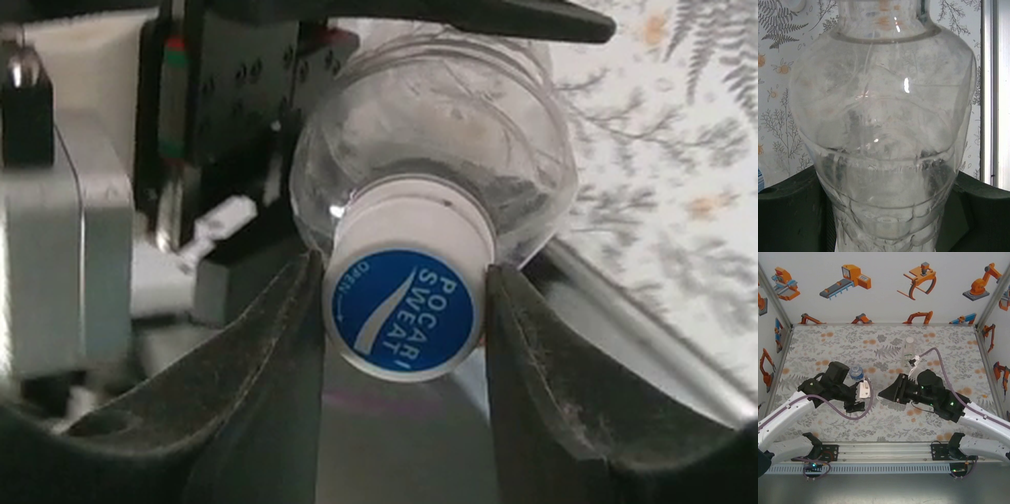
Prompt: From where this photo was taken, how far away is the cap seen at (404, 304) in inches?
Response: 5.4

